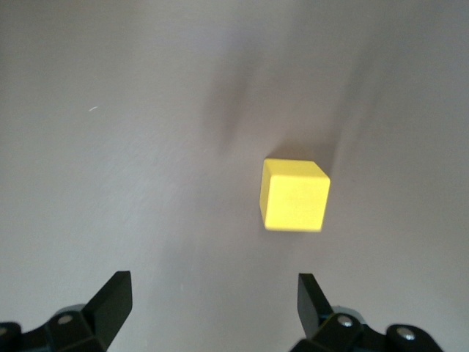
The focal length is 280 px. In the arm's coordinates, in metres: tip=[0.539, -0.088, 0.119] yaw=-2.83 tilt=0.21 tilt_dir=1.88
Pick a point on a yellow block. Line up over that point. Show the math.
Yellow block: pixel (295, 185)
Spot straight below the gripper: (224, 196)
Gap right in the image ≈ 0.062 m
Gap up in the image ≈ 0.025 m
Image right, in the arm's axes = (cos(yaw), sin(yaw)) = (cos(-2.83), sin(-2.83)) = (-0.952, -0.307)
Image up, in the arm's axes = (-sin(yaw), cos(yaw)) = (0.307, -0.952)
Move = gap right * image right + gap up * image up = 0.062 * (-0.952, -0.307) + 0.025 * (0.307, -0.952) = (-0.051, -0.043) m
Goal = tip + move = (0.539, -0.088) + (-0.051, -0.043) = (0.488, -0.131) m
Distance to move = sqrt((-0.051)^2 + (-0.043)^2) = 0.067 m
Lined up to begin with (within 0.02 m)? 0.067 >= 0.02, so no
